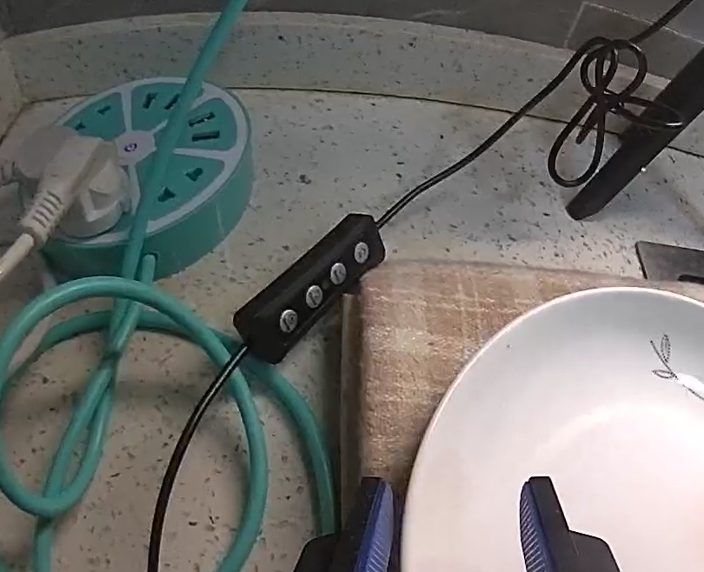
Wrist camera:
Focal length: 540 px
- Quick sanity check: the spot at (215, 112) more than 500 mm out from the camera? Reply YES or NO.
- NO
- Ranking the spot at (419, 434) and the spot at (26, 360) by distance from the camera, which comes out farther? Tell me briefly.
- Looks like the spot at (26, 360).
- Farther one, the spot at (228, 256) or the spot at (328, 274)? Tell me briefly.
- the spot at (228, 256)
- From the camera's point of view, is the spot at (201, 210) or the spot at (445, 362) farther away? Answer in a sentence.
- The more distant is the spot at (201, 210).
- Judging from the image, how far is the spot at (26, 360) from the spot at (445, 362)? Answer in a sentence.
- The distance is about 175 mm.
